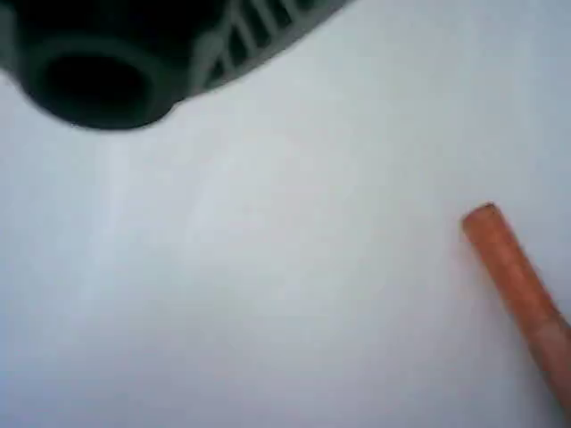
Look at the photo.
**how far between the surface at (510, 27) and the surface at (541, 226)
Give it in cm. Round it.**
9 cm

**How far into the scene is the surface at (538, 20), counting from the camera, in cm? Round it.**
17 cm

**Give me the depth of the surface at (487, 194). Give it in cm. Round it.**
20 cm

